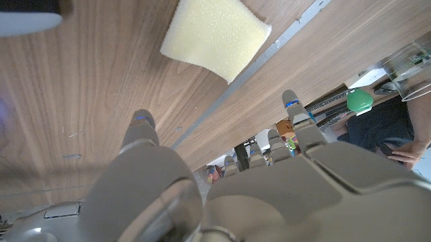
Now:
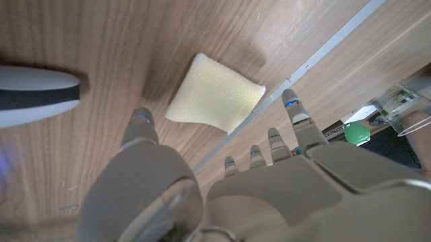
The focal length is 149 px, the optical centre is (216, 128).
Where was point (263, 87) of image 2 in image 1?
[269, 28]
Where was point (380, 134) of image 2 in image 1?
[383, 103]
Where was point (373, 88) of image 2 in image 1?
[388, 43]
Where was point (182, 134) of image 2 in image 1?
[180, 82]
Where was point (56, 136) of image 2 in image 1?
[45, 71]
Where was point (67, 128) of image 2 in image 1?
[55, 62]
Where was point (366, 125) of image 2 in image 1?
[371, 93]
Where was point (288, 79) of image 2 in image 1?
[298, 20]
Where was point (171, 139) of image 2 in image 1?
[168, 87]
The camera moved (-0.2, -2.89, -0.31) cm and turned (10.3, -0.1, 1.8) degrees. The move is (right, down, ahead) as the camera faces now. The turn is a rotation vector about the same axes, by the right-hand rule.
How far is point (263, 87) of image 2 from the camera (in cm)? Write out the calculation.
Match in image 1: (269, 28)
Lens distortion: small, but non-square pixels can throw off triangulation
Depth by eye ≈ 19.1 cm
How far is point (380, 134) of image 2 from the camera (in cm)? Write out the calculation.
Match in image 1: (383, 103)
Lens distortion: small
Without the rotation = (383, 103) rotated by (-10.3, 0.1, -1.8) degrees = (380, 125)
Disparity in y = 125 − 134 = -9 px, too small to triangulate
Depth by eye ≈ 97.4 cm
